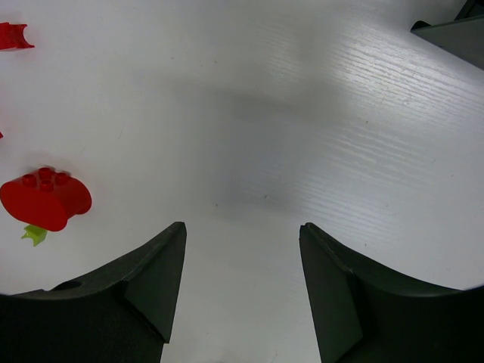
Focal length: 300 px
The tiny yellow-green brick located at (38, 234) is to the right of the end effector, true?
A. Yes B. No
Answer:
B.
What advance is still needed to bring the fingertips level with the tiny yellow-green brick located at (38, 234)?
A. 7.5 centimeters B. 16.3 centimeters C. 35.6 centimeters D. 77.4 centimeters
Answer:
A.
